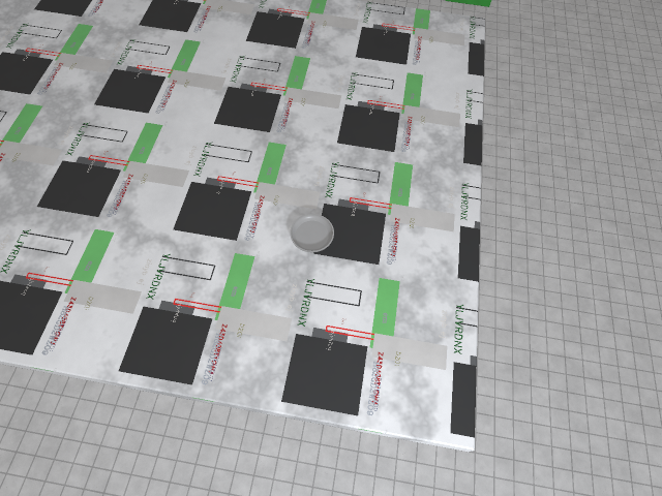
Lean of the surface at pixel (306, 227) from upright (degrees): 89 deg
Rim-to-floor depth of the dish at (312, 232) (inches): 0.3 inches
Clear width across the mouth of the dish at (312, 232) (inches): 2.4 inches
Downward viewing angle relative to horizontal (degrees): 62 deg
